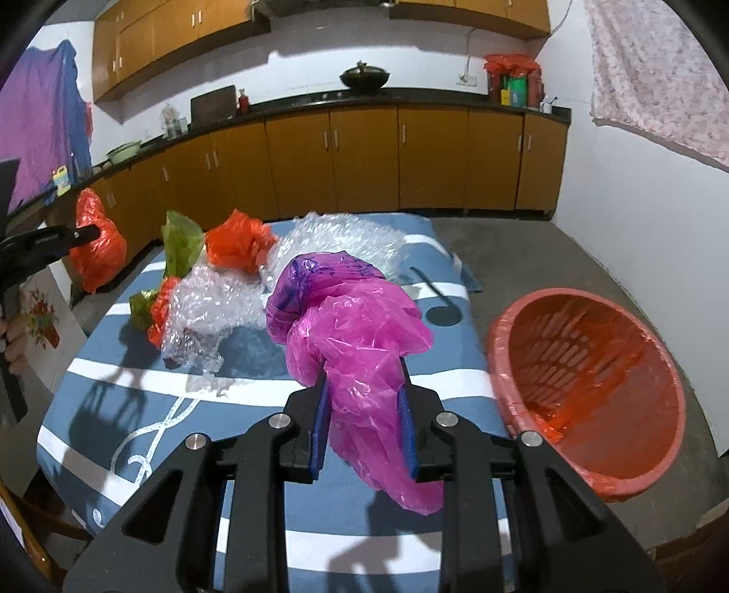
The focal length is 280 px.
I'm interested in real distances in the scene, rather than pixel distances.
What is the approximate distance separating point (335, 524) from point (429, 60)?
2305 millimetres

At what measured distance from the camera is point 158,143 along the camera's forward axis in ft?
5.382

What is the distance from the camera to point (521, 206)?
5.270ft

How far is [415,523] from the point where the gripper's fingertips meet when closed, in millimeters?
108

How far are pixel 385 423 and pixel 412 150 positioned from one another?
5.282ft

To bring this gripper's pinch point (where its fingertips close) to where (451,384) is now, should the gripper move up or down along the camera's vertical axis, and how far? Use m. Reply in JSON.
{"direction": "down", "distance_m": 0.034}

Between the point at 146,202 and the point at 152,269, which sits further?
the point at 146,202

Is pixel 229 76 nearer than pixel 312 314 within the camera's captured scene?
No

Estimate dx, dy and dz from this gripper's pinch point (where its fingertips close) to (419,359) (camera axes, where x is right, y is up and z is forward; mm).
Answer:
(47, -18, 110)

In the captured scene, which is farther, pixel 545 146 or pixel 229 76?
pixel 229 76

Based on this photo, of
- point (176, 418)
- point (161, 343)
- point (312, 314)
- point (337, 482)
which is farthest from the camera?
point (161, 343)

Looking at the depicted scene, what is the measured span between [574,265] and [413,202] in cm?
102.5

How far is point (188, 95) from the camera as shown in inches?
57.69

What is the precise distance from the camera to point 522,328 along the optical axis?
299mm

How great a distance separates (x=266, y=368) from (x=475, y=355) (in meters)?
0.191

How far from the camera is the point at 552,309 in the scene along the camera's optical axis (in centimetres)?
31.1

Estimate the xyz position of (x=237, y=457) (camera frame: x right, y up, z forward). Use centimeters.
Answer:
(-3.5, -4.4, 6.3)

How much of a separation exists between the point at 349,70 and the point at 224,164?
946mm

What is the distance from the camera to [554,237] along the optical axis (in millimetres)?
1469

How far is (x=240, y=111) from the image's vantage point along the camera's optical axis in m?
1.590

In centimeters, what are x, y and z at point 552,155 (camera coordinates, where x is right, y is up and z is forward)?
(122.0, 91.8, 134.9)

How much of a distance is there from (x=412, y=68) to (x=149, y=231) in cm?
227.5

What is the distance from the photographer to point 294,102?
1.630 meters

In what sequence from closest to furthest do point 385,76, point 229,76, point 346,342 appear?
point 346,342
point 385,76
point 229,76

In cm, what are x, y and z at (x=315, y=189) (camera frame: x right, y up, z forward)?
(-29.3, 63.8, 156.4)

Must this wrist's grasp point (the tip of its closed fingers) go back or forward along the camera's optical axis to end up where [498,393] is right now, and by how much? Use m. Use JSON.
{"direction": "forward", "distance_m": 0.076}

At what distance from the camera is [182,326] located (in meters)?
0.205
